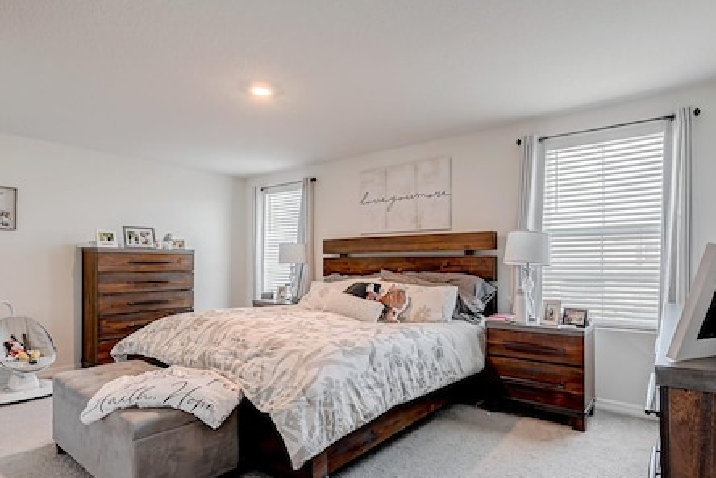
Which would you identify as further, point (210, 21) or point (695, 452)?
point (210, 21)

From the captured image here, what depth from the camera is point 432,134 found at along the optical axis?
420 centimetres

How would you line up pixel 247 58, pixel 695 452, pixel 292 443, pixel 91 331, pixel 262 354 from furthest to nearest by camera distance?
pixel 91 331, pixel 247 58, pixel 262 354, pixel 292 443, pixel 695 452

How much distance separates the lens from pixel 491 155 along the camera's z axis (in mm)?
3989

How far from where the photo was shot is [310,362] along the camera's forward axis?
2069mm

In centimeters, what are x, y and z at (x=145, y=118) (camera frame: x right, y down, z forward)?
(-180, -102, 384)

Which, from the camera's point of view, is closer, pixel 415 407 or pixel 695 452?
pixel 695 452

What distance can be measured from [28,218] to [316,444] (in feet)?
13.4

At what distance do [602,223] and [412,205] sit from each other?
1781mm

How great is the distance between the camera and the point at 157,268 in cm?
481

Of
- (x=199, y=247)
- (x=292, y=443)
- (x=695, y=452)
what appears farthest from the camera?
(x=199, y=247)

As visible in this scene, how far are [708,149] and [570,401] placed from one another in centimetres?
201

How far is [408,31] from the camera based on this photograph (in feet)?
7.86

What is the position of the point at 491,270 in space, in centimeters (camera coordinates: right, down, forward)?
(121, 29, 384)

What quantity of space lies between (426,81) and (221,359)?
7.32 feet

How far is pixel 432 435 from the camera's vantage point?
283 centimetres

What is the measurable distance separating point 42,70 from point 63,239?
225 cm

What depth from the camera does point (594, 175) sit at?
135 inches

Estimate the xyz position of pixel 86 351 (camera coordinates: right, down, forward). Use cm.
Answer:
(-275, 115, 446)

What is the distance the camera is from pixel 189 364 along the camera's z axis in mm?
2622

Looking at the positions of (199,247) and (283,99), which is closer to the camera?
(283,99)

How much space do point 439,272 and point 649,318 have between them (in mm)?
1730

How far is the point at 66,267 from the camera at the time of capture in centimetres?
462
